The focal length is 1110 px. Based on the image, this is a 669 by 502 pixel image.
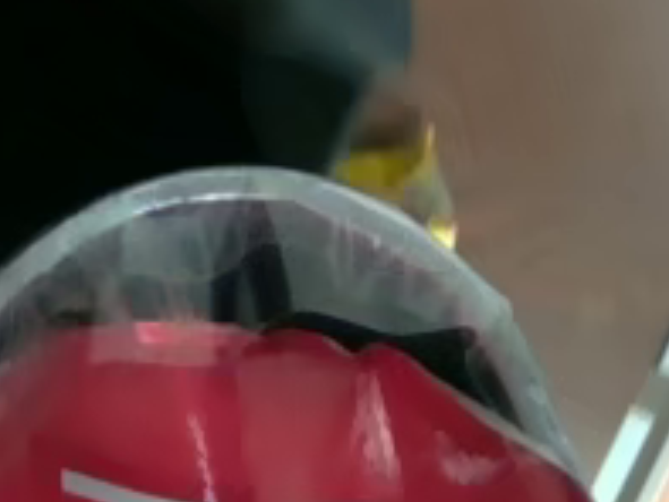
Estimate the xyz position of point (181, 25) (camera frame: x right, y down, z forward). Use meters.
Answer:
(-0.027, -0.040, 0.198)

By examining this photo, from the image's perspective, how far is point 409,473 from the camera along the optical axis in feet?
0.266

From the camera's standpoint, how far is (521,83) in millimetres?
444

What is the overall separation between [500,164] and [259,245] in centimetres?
37.7

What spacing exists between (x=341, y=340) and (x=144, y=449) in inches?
0.74

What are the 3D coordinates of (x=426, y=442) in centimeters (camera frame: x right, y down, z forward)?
(0.7, 1.4, 8.3)

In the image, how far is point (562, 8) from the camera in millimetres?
447

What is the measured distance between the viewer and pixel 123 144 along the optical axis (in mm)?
204

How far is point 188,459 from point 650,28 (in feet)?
1.673

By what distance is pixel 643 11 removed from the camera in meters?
0.525

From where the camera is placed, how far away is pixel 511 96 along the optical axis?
43.9cm

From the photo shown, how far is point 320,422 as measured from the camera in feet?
0.262

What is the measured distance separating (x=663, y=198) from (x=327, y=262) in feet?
2.074

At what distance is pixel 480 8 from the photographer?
1.279 feet

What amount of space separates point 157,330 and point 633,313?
699 mm

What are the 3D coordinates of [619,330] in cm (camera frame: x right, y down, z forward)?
(18.6, 5.4, 74.1)

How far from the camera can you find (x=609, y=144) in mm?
561
